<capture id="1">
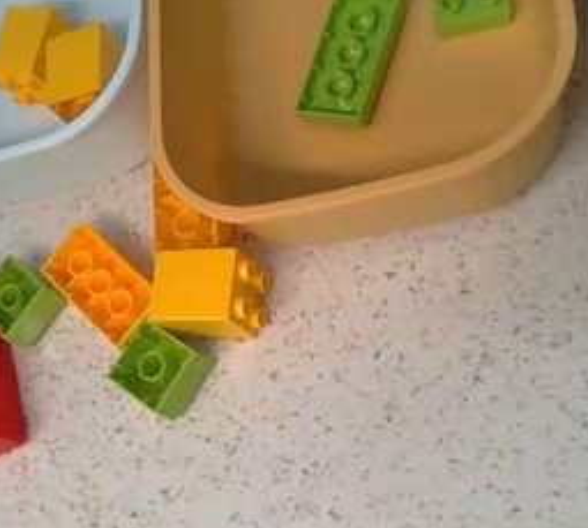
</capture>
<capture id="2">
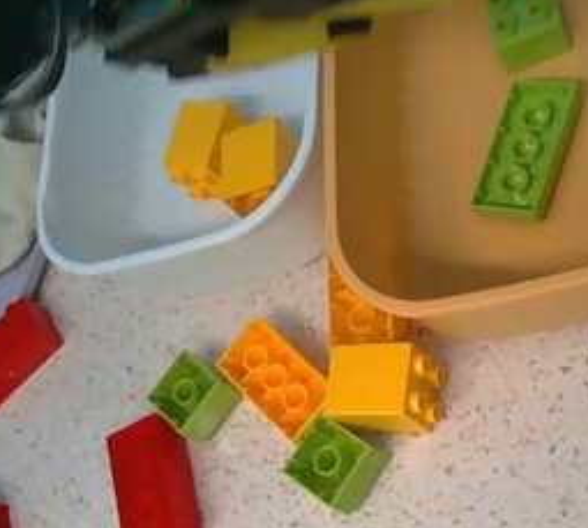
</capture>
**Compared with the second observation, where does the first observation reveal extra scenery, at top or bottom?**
bottom

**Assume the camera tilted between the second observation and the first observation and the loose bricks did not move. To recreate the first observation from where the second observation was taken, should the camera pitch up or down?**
down

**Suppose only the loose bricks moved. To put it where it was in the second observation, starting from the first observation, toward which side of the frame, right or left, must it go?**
right

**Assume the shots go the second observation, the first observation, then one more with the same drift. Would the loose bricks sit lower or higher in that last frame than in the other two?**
higher

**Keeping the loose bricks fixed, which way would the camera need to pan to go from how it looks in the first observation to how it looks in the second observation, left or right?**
left

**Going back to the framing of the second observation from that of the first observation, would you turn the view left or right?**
left

